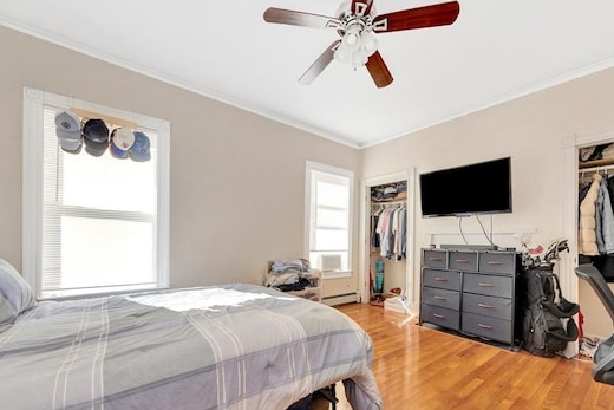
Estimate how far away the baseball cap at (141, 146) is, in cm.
260.2
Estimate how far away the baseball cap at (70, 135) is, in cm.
224.6
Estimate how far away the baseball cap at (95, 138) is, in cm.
237.7
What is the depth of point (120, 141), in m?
2.496
